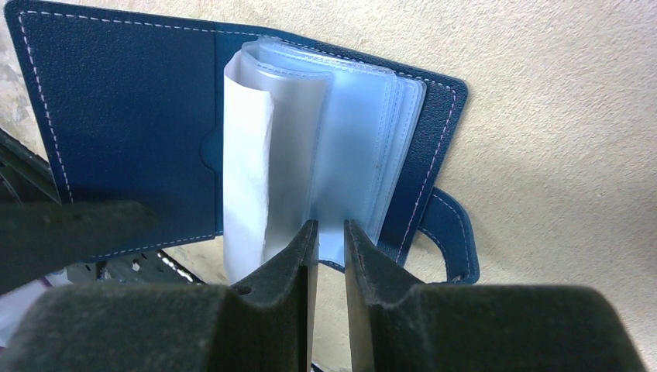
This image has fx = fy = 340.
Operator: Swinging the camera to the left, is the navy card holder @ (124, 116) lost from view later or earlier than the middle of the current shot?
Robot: later
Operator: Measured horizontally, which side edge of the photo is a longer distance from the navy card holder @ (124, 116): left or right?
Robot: right
